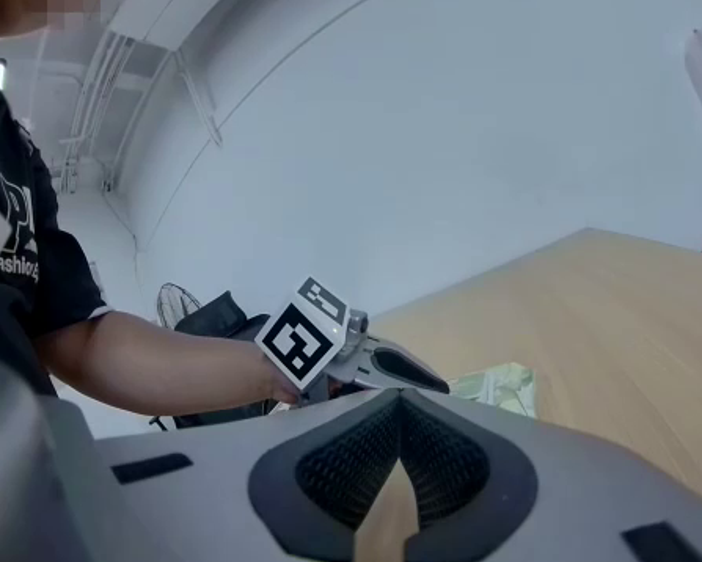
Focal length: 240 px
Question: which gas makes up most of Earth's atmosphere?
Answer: Nitrogen makes up most of it, at about 78 percent.

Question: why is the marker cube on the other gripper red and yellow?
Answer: It's not, it's black and white.

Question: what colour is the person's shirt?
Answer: The shirt is black.

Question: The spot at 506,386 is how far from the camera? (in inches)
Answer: Estimated at 8.9 inches.

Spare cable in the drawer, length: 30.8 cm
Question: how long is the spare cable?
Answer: The spare cable is 30.8 cm long.

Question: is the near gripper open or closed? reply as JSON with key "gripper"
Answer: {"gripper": "closed"}

